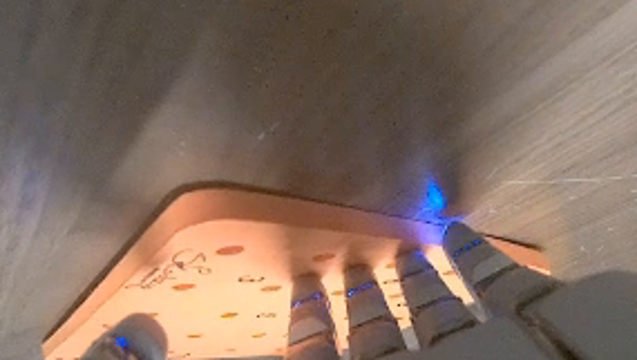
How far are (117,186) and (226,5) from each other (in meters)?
0.06

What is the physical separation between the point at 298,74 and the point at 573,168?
0.11 m

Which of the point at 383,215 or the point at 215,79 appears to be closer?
the point at 215,79

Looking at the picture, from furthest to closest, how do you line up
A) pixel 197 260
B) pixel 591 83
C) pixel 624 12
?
pixel 197 260 → pixel 591 83 → pixel 624 12

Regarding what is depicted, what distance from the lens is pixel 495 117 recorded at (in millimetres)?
122

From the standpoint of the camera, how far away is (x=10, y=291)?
181 millimetres

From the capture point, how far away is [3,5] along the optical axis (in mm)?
76

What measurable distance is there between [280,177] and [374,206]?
0.108 ft

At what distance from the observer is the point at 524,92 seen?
114 millimetres

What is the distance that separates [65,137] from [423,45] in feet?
0.24

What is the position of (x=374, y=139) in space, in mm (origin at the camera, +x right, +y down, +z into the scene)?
(14, -9, 123)

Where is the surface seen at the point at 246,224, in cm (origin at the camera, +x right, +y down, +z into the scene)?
(-1.7, 1.1, 12.7)

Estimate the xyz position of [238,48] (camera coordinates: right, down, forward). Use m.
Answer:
(-0.013, -0.020, 0.090)

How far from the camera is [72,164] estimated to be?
0.12 meters

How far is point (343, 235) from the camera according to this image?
14.0 centimetres

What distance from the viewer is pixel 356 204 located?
146mm

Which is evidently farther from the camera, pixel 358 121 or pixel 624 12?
pixel 358 121

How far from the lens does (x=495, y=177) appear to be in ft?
0.51

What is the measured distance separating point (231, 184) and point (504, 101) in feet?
0.23

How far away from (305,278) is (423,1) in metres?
0.09

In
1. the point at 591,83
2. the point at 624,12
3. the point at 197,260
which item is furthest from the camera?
the point at 197,260

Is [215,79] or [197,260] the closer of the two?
[215,79]

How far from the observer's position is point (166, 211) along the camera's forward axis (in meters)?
0.13
